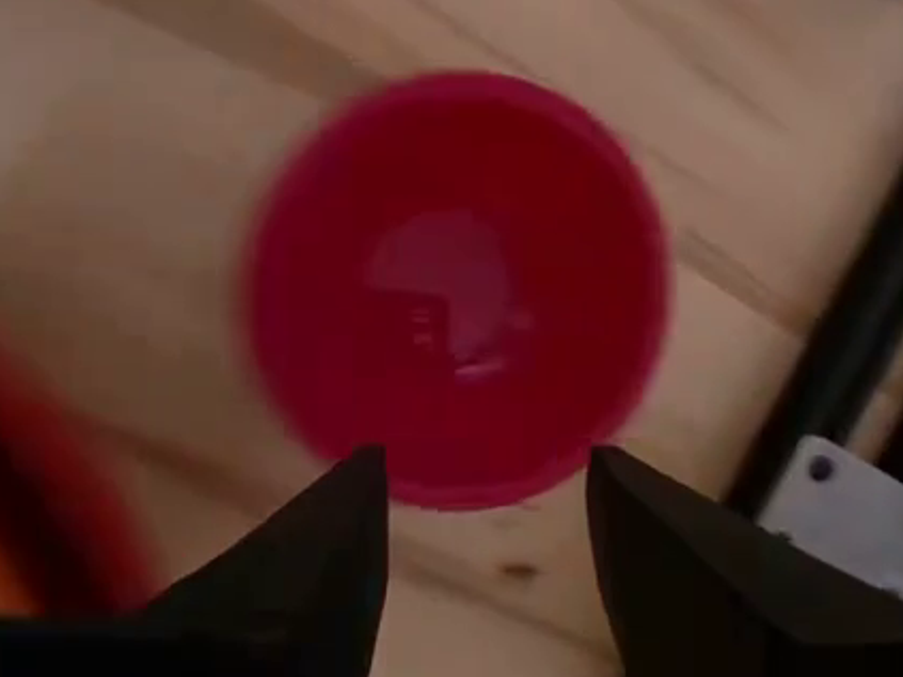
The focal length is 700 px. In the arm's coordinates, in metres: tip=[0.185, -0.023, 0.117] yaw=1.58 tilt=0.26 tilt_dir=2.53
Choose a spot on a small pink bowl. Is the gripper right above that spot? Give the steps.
Small pink bowl: pixel (460, 291)
Where the gripper would land: (409, 361)
Offset right in the picture ≈ 0.016 m
Offset up in the picture ≈ 0.020 m
Picture right, in the arm's axes = (cos(yaw), sin(yaw)) = (cos(1.58), sin(1.58)) = (-0.009, 1.000)
Picture up, in the arm's axes = (-sin(yaw), cos(yaw)) = (-1.000, -0.009)
Move = offset right × picture right + offset up × picture up = 0.016 × (-0.009, 1.000) + 0.020 × (-1.000, -0.009) = (-0.020, 0.016) m
Goal = tip + move = (0.185, -0.023) + (-0.020, 0.016) = (0.165, -0.007) m
Length of the move = √((-0.020)² + 0.016²) = 0.026 m
Lined up (within 0.02 m)? 0.026 ≥ 0.02, so no
